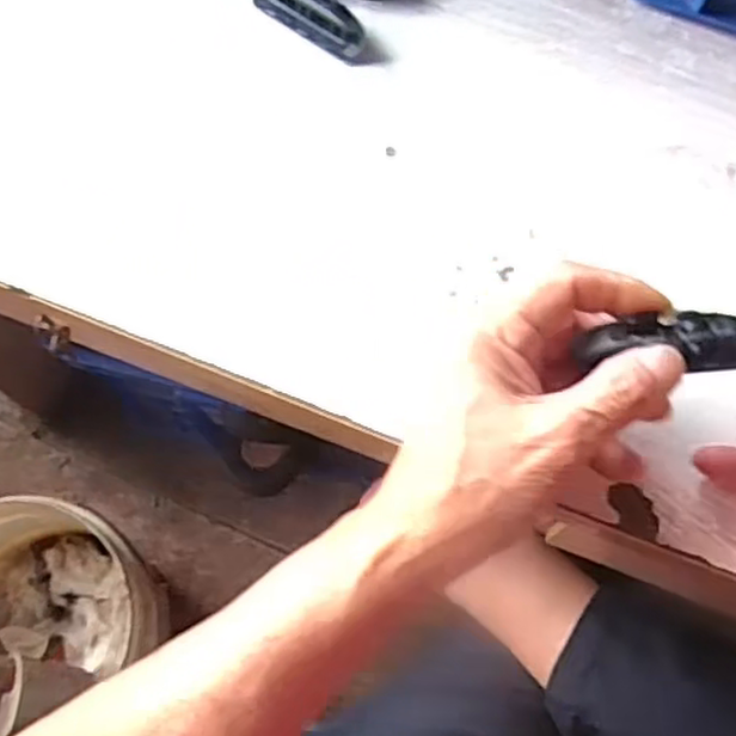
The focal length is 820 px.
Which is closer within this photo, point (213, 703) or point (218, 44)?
point (213, 703)

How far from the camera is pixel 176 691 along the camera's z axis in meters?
0.299

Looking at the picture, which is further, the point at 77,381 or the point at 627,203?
the point at 77,381

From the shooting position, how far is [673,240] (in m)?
0.401

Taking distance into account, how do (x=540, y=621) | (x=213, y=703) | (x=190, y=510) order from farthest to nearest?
(x=190, y=510)
(x=540, y=621)
(x=213, y=703)

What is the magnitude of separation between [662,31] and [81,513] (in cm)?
71.4

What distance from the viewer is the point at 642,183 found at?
0.409 meters

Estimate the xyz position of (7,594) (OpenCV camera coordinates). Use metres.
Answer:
(-0.424, 0.267, 0.993)

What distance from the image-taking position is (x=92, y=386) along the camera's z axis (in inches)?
39.86

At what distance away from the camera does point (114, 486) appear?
114.4cm

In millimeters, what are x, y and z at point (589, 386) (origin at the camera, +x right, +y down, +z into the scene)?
(81, 7, 294)

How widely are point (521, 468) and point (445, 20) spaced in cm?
27.6

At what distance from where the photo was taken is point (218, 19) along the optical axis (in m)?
0.445

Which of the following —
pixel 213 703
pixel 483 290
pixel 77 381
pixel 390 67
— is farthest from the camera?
pixel 77 381

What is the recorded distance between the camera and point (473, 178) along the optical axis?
1.343 ft

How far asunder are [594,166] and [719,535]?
190 millimetres

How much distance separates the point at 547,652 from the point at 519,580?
0.052 meters

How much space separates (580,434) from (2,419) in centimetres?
106.5

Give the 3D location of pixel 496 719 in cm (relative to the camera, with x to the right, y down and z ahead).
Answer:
(8.4, 22.8, 53.1)

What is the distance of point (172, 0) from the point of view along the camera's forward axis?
0.449 meters

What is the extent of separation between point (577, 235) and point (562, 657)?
290mm

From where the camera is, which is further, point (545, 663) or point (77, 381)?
point (77, 381)

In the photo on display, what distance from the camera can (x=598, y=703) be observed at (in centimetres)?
52.7
